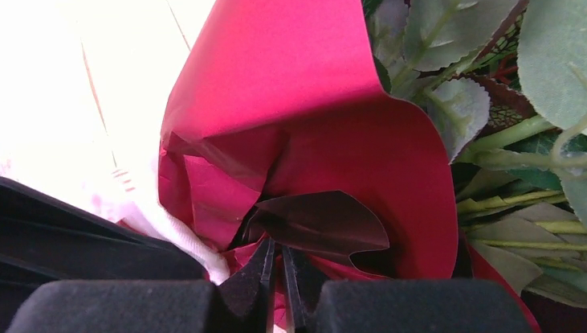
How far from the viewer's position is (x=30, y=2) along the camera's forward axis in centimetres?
25.5

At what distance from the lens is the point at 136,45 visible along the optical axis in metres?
0.195

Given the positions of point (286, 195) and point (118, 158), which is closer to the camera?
point (286, 195)

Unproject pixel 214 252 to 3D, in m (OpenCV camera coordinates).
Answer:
(-0.034, 0.037, 0.148)

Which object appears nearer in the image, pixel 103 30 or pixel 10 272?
pixel 10 272

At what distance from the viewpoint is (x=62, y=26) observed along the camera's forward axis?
0.236 metres

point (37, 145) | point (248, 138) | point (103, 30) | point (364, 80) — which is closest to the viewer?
point (364, 80)

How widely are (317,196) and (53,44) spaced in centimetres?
25.1

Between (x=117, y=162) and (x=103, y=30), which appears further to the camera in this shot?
(x=117, y=162)

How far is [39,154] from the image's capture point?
11.81 inches

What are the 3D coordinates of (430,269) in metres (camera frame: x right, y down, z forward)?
(0.039, 0.030, 0.101)

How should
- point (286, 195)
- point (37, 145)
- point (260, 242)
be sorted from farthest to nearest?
point (37, 145)
point (260, 242)
point (286, 195)

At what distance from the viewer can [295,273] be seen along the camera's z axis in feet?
0.316

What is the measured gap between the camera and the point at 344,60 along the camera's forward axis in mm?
68

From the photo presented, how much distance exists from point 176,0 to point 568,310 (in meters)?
0.201

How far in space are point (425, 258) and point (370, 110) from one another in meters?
0.051

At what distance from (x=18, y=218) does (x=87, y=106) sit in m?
0.147

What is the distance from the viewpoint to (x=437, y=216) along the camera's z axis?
9.1 centimetres

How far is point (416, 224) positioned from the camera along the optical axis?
9.6cm

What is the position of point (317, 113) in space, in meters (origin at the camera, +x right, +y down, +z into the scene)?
(0.005, -0.012, 0.077)

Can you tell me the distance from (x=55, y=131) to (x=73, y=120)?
0.118 ft

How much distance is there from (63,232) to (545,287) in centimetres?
15.9

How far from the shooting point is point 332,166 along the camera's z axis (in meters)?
0.097
